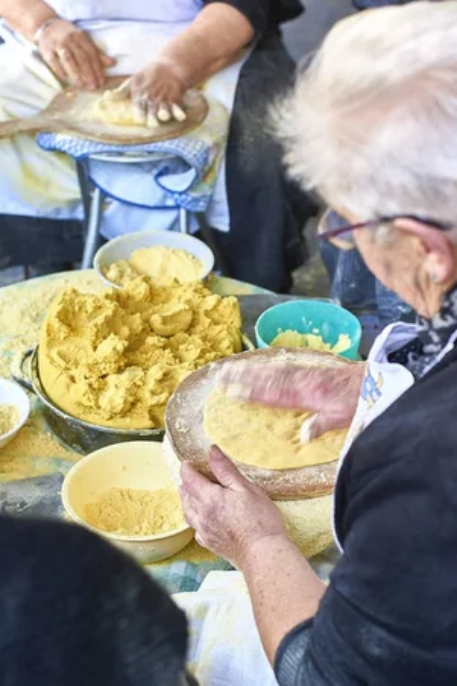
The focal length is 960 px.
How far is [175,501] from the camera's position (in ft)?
5.65

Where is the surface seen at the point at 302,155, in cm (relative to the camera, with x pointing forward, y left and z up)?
(129, -10, 25)

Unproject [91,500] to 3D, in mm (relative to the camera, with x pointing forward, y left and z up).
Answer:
(1695, 241, -278)

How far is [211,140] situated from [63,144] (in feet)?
1.44

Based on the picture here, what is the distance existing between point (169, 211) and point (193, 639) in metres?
1.75

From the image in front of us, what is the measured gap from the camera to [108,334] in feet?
6.28

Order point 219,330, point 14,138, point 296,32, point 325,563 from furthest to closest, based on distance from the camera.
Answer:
1. point 296,32
2. point 14,138
3. point 219,330
4. point 325,563

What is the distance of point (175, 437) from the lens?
166 cm

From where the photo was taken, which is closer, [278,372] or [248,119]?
[278,372]

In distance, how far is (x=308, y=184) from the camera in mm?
1300

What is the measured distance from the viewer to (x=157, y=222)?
9.88 feet

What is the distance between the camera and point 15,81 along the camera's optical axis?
9.92 feet

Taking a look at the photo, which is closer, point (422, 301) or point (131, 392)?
point (422, 301)

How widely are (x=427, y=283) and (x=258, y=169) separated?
5.84 ft

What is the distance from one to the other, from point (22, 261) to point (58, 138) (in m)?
0.64

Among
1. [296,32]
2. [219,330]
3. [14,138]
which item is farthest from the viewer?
[296,32]

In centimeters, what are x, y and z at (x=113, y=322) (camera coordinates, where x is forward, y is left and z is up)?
(195, 23, 4)

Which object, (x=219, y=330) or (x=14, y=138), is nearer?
(x=219, y=330)

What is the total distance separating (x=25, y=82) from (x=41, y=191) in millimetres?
348

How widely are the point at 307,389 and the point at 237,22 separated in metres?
1.78

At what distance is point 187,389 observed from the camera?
1.78 m

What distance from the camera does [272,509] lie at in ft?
4.94

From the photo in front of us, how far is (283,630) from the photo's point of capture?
1.33 meters
